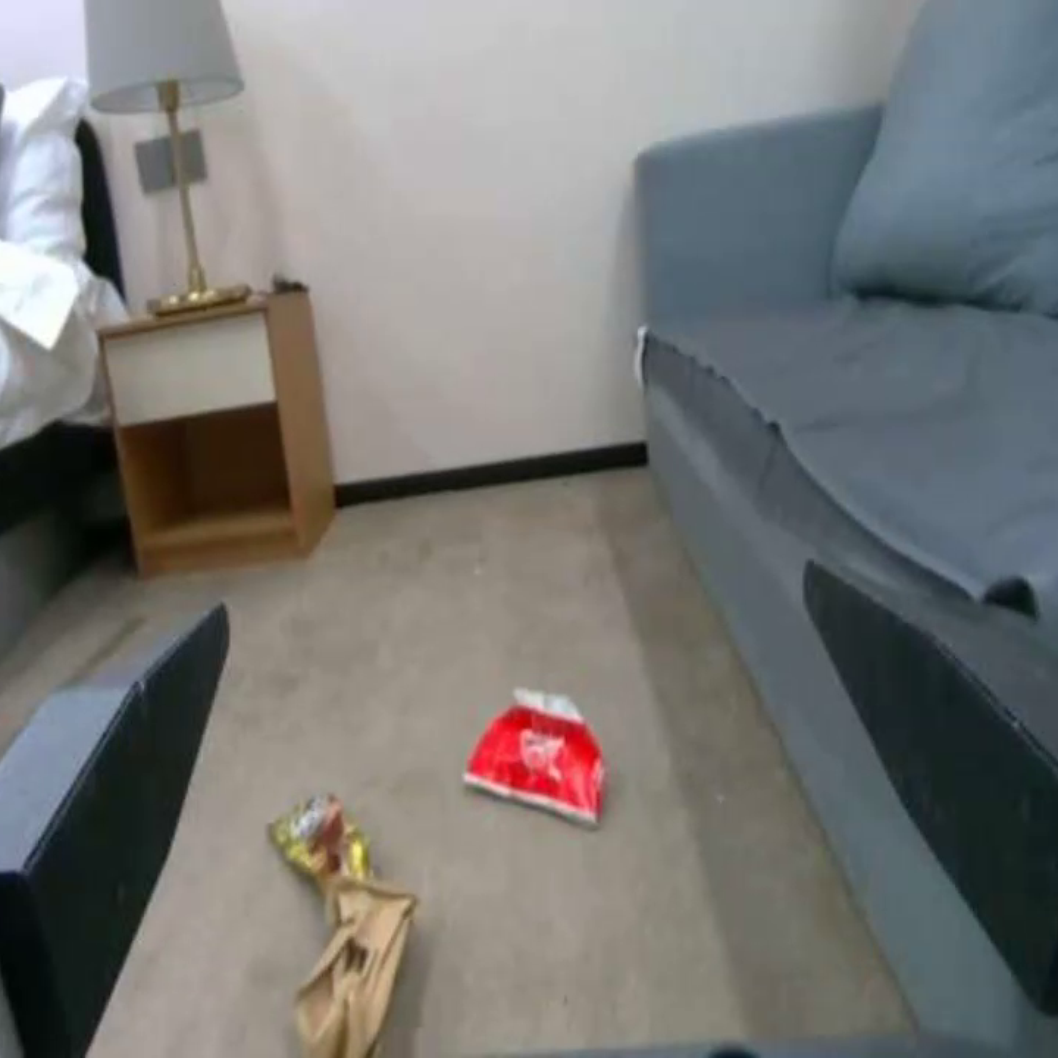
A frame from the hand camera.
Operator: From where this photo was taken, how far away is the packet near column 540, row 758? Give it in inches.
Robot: The depth is 32.1 in.
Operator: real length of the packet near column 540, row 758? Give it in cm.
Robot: That's around 15.0 cm.
